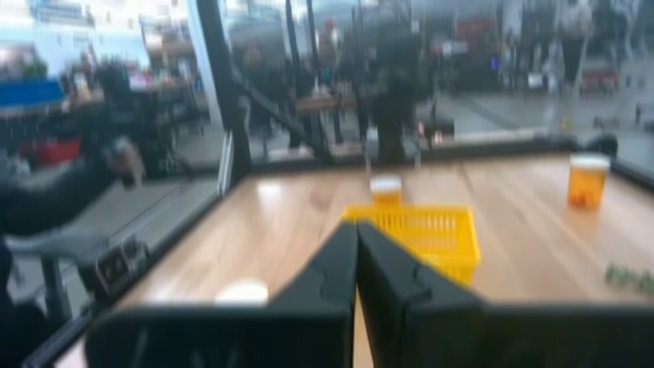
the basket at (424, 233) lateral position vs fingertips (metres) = right by 0.109
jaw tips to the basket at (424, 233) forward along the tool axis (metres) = 0.263
